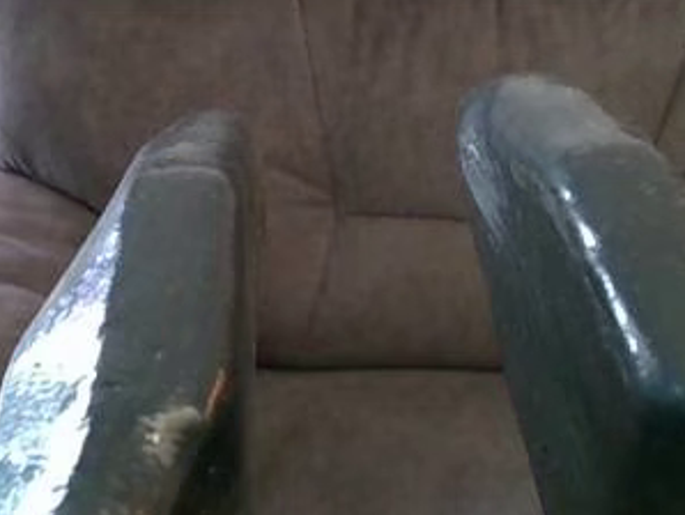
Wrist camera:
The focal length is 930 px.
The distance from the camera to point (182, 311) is 0.061 meters.
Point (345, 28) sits 0.709 meters from the camera.
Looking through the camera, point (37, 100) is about 0.709 meters away.
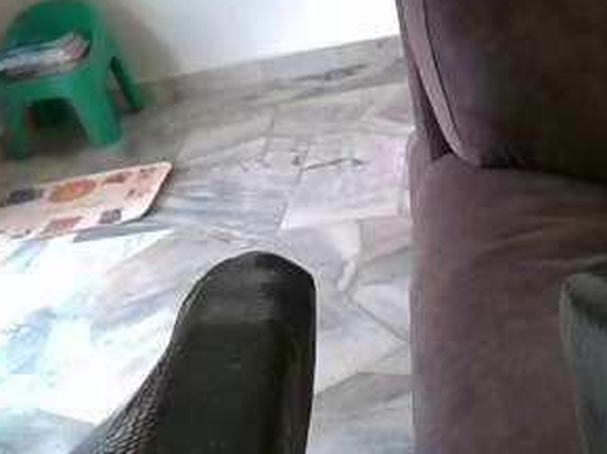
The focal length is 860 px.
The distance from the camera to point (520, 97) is 0.692 meters.
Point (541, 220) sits 0.640 meters from the camera.
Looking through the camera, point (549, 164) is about 0.702 meters away.
